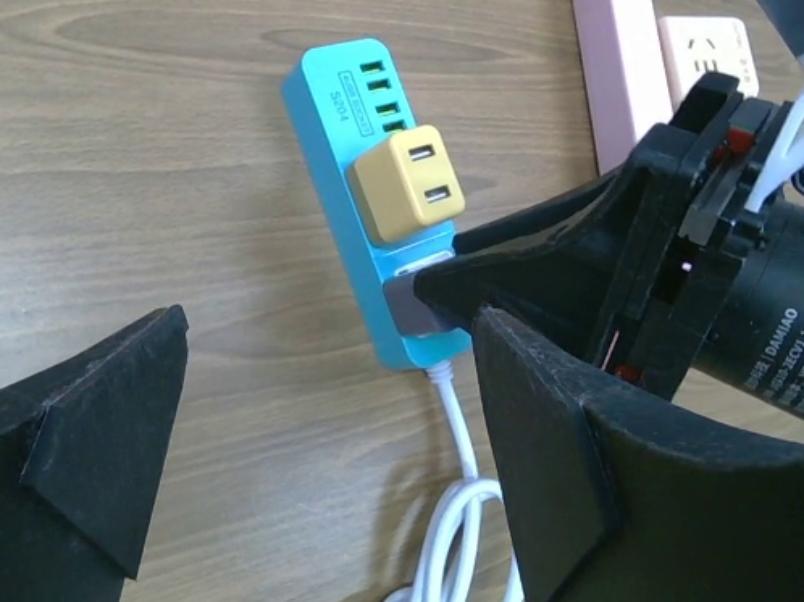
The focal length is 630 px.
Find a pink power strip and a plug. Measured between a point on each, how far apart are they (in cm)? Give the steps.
Pink power strip: pixel (617, 31), depth ≈ 37.0 cm
Plug: pixel (699, 44), depth ≈ 37.1 cm
Gap in the image plane ≈ 5.0 cm
Depth gap = 37.1 - 37.0 = 0.1 cm
Total distance = √(gap in the image plane² + depth gap²) = √(5.0² + 0.1²) = 5.0 cm
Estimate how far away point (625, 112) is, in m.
0.367
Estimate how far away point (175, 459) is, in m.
0.265
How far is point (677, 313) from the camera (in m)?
0.165
